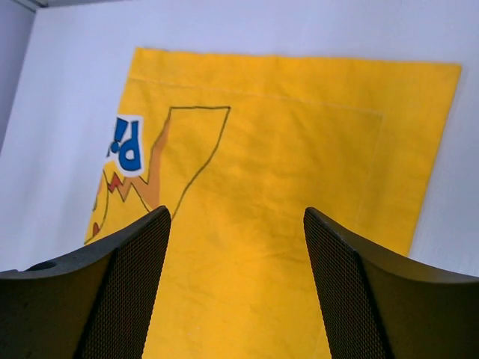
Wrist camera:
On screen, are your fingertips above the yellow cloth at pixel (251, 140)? no
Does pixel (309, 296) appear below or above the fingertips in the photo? below
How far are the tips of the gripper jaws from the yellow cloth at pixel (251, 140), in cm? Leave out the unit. 15.8
